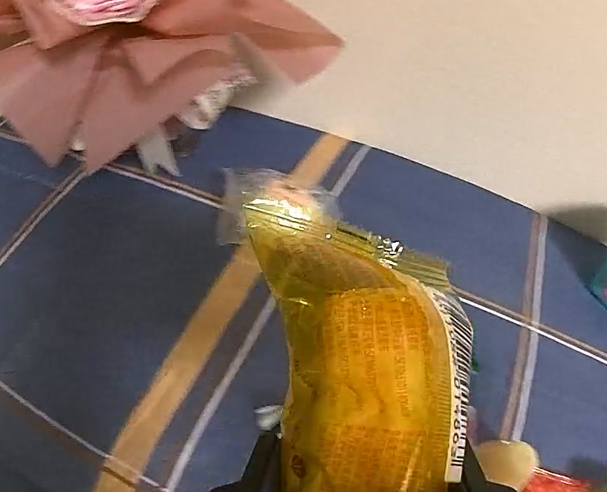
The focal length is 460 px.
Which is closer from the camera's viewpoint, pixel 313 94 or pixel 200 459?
pixel 200 459

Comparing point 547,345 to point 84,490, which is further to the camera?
point 547,345

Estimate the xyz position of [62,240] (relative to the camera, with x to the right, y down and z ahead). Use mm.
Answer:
(-207, -13, 355)

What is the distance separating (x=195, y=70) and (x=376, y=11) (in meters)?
0.20

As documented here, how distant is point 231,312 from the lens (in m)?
0.32

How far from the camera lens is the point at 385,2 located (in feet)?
1.22

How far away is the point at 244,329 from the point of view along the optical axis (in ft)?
1.03

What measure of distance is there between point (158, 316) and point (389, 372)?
0.814 feet

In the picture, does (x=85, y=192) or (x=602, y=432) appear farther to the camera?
(x=85, y=192)

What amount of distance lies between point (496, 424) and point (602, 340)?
150mm

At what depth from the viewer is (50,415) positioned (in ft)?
0.84

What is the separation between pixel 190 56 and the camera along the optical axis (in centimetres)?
26.9

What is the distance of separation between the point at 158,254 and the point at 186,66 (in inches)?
5.83

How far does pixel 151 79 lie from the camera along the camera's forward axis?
0.24 meters

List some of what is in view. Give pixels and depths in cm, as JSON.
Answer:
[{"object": "yellow pack", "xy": [361, 438], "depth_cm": 9.3}, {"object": "blue cloth", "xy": [12, 356], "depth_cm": 28.0}]

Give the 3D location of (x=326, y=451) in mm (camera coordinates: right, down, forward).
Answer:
(4, 45, 93)

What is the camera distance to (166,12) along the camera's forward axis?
0.26 meters

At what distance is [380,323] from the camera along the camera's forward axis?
105 mm
